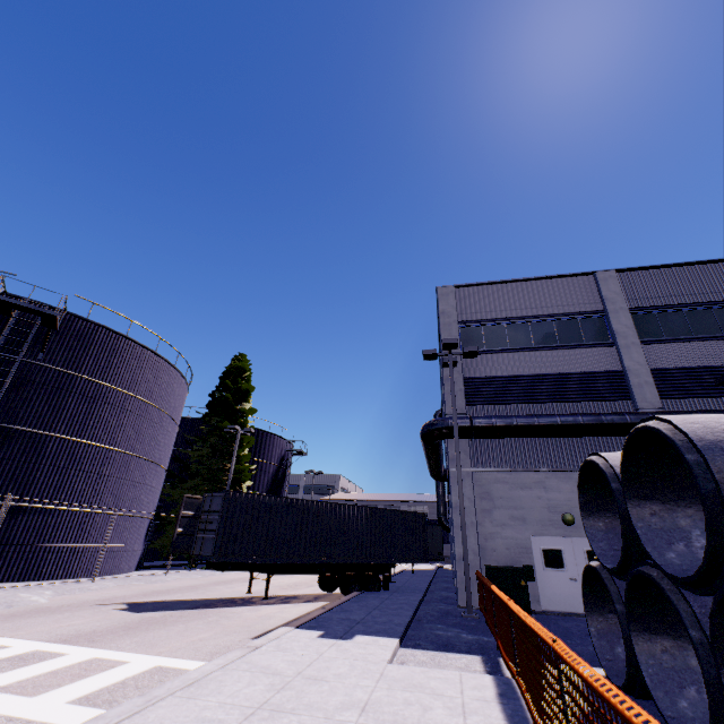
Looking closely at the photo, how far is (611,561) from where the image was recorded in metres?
6.44

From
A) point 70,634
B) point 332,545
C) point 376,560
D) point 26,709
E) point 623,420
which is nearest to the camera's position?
point 26,709

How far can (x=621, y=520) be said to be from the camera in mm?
5609

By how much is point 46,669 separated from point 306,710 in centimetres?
514

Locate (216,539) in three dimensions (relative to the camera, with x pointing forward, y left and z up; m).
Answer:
(13.07, 5.25, -6.39)

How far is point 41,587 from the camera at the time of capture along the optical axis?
46.3 feet

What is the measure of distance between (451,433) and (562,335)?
312 inches

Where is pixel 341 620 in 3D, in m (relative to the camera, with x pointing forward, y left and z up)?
(9.81, 0.57, -7.01)

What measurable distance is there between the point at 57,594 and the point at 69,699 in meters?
11.4

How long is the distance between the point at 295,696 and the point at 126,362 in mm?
20766

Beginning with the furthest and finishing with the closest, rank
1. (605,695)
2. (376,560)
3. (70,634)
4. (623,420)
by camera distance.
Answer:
(376,560), (623,420), (70,634), (605,695)

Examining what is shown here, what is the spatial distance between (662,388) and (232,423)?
3036cm

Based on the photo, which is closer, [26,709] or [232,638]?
[26,709]

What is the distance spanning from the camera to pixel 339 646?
735cm

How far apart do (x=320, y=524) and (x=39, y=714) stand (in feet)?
37.9

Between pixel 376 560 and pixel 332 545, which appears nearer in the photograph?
pixel 332 545

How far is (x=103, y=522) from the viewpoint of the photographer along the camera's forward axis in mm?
18625

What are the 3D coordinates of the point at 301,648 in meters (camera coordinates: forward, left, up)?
(7.08, 1.18, -5.61)

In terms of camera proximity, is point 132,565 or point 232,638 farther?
point 132,565

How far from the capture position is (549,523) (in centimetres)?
1445

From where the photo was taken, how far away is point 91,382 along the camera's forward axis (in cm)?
1895

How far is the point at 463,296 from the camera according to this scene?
20000mm

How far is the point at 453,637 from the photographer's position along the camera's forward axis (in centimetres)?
916
